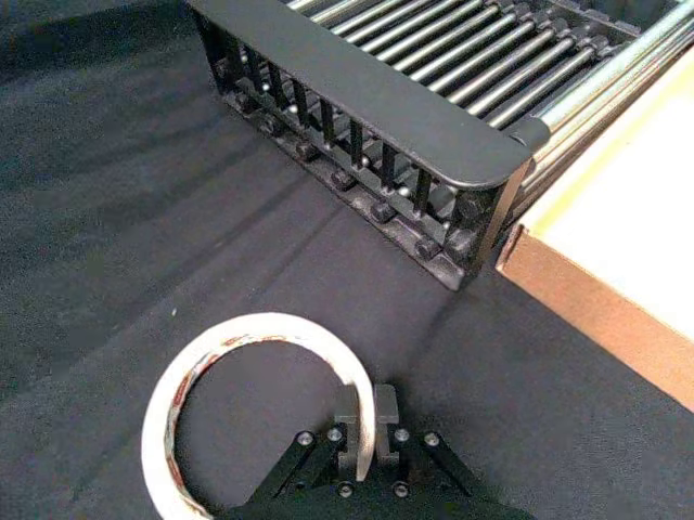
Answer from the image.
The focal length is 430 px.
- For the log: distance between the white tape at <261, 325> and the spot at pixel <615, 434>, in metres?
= 0.157
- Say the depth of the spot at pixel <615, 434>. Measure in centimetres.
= 17.2
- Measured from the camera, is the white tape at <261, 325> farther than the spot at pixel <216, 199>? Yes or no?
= no
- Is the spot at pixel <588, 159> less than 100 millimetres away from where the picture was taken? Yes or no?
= no
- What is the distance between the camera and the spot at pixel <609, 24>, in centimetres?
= 29.5
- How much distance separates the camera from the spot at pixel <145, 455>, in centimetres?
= 17.1
